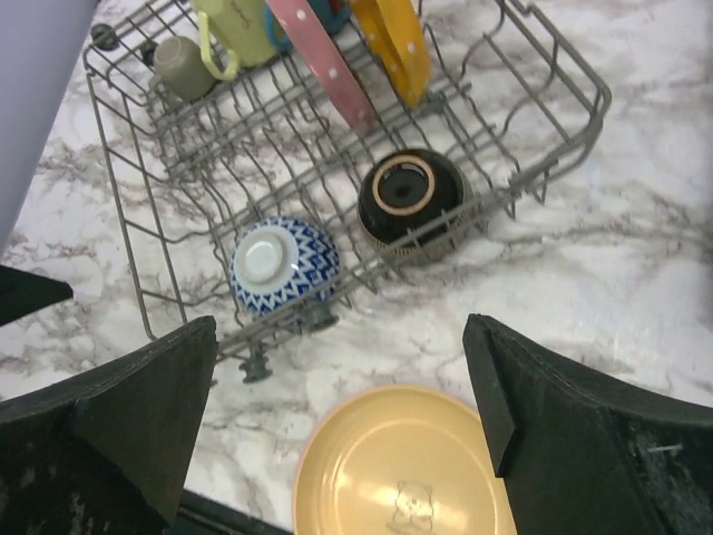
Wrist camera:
Say which is more distant from the camera: the spot at pixel x=57, y=140 or the spot at pixel x=98, y=312. -> The spot at pixel x=57, y=140, it's more distant.
Say which is more distant from the camera: the spot at pixel x=587, y=181 or the spot at pixel x=33, y=180. -> The spot at pixel x=33, y=180, it's more distant.
Say which is more distant from the camera: the spot at pixel x=25, y=148 or the spot at pixel x=338, y=266. -> The spot at pixel x=25, y=148, it's more distant.
Tell me the distance from the camera to the spot at pixel x=466, y=138. -> About 44.4 cm.
How much is the distance from the spot at pixel x=25, y=148 to the spot at pixel x=338, y=266? -> Roughly 59.2 cm in a straight line.
how far apart the spot at pixel x=466, y=138 and the spot at pixel x=587, y=181 -> It's about 12.3 cm.
